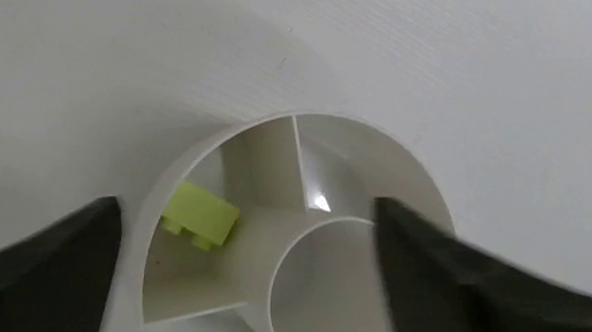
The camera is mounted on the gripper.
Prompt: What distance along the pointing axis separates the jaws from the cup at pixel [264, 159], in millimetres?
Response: I'd say 75mm.

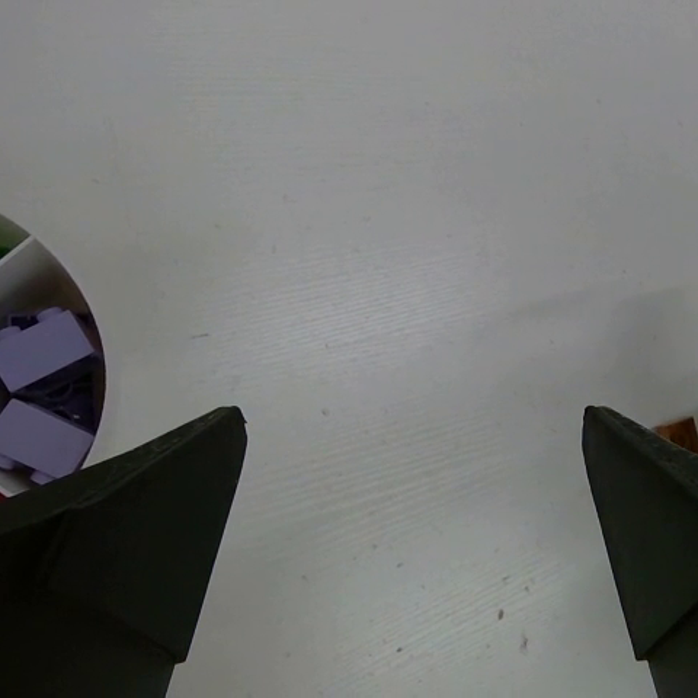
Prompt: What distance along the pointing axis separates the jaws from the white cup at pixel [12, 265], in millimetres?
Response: I'd say 74mm.

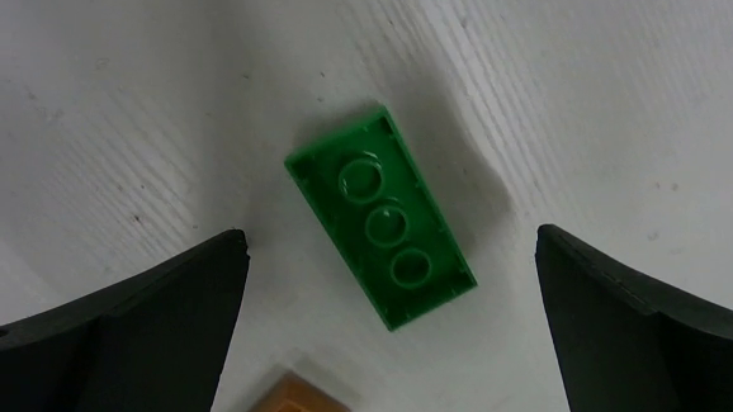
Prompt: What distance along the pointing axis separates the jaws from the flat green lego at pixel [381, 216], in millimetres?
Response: I'd say 5mm.

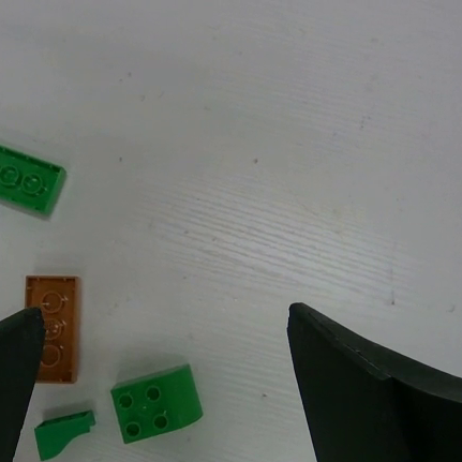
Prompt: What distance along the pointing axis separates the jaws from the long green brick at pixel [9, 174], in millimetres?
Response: I'd say 133mm.

